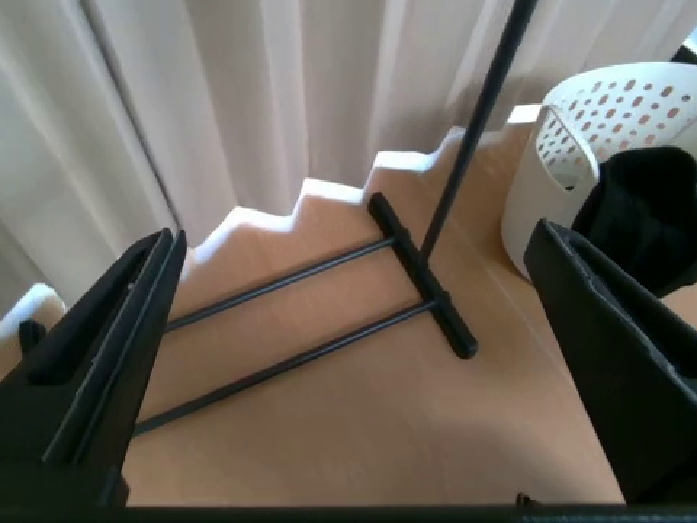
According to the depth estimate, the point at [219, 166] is 0.887 meters from the camera.
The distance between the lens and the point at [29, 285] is 0.873 meters.
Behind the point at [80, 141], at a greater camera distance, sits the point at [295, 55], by 0.102 meters.
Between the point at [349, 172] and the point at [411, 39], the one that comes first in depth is the point at [411, 39].
